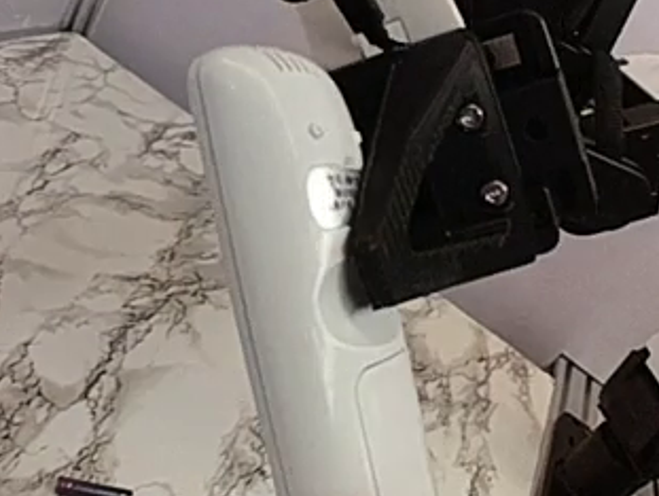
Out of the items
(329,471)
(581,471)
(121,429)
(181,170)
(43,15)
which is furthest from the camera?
(43,15)

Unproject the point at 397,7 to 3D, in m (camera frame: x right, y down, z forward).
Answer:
(0.021, -0.072, 0.206)

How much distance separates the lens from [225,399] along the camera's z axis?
0.485 meters

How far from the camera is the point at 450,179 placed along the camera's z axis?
185mm

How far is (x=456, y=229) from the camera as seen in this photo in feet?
0.613

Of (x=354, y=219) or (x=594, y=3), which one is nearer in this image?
(x=354, y=219)

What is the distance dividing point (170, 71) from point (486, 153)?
2.417 ft

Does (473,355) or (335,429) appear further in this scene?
(473,355)

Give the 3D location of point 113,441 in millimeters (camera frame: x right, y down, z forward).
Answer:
(-129, 118, 407)

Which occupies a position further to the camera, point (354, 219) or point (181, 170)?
point (181, 170)

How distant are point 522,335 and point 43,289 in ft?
1.746

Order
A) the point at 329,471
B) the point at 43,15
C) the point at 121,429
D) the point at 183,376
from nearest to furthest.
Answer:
the point at 329,471, the point at 121,429, the point at 183,376, the point at 43,15

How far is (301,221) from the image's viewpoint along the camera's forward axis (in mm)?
133

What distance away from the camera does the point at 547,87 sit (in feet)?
0.629

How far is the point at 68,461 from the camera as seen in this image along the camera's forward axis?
1.248 feet

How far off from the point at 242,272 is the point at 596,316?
2.307 ft

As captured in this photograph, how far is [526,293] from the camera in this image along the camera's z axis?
30.75 inches

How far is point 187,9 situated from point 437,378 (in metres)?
0.522

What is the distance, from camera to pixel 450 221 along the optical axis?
0.188m

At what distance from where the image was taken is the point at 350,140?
0.151 metres

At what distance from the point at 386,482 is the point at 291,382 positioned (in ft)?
0.092

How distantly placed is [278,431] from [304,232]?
3.8cm

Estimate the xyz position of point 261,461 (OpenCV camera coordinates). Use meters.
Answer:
(-0.044, 0.140, 0.457)
